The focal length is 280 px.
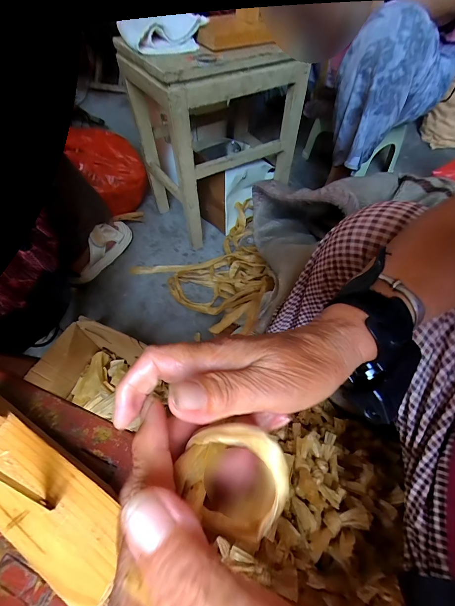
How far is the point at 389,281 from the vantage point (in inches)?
7.73

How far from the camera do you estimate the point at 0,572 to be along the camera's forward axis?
0.16 meters

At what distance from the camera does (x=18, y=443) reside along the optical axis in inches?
7.19

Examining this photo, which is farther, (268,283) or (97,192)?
(97,192)

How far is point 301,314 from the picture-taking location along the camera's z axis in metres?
0.42

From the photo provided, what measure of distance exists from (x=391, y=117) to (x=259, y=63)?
1.055 feet

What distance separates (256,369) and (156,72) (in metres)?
0.60

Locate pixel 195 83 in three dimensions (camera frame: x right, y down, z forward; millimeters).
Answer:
(-60, -410, 517)

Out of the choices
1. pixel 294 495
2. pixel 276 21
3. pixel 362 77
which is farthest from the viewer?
pixel 276 21

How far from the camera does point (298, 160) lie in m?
1.14

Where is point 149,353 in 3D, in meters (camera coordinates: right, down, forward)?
(-0.045, 0.029, 0.160)

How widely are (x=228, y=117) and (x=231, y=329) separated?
0.65 metres

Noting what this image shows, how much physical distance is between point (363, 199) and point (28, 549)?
670 mm

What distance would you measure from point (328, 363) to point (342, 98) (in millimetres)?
690

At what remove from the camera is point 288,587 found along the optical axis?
297 millimetres

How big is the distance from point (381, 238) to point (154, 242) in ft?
2.41

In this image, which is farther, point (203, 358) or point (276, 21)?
point (276, 21)

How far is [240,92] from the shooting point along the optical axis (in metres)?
0.57

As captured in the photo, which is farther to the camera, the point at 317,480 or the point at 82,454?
the point at 317,480

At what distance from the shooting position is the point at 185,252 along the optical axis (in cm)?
86.2

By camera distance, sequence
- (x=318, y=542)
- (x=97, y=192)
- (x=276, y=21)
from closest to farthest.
(x=318, y=542), (x=276, y=21), (x=97, y=192)

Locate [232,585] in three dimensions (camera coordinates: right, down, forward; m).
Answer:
(0.002, 0.089, 0.088)

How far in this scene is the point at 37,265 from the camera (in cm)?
42.2
